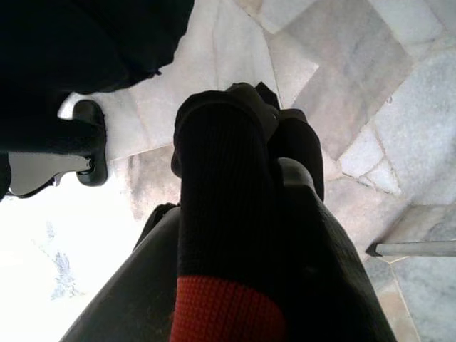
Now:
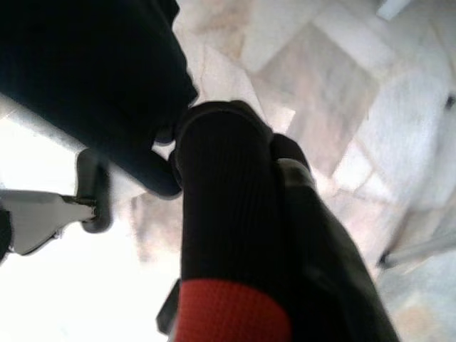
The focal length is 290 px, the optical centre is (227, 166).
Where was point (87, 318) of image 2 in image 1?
[83, 261]
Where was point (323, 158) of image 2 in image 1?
[333, 138]
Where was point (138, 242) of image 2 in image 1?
[132, 200]
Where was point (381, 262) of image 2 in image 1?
[371, 249]
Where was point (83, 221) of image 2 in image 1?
[78, 172]
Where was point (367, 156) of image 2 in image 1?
[380, 142]
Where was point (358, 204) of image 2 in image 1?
[360, 190]
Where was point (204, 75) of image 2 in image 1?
[216, 29]
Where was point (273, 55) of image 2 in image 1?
[297, 14]
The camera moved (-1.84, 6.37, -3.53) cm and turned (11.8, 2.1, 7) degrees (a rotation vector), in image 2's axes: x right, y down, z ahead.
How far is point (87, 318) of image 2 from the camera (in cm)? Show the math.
Same point in image 1: (83, 261)
Lens distortion: small
Without the rotation = (83, 261) rotated by (-11.8, -2.1, -7) degrees = (72, 356)
Disparity in y = 356 - 318 = 38 px
Pixels from centre = 356 - 166 = 190 px
Depth = (focal length × move down - pixels from centre × move ahead) / disparity = (290 × 6.37 - 190 × (-3.53)) / 38 = (1847.3 - (-670.7)) / 38 = 2518 / 38 = 66.3 cm
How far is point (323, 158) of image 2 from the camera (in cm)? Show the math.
Same point in image 1: (333, 138)
Lens distortion: small
Without the rotation = (333, 138) rotated by (-11.8, -2.1, -7) degrees = (320, 186)
Disparity in y = 186 - 158 = 28 px
Pixels from centre = 186 - 166 = 20 px
Depth = (focal length × move down - pixels from centre × move ahead) / disparity = (290 × 6.37 - 20 × (-3.53)) / 28 = (1847.3 - (-70.6)) / 28 = 1917.9 / 28 = 68.5 cm
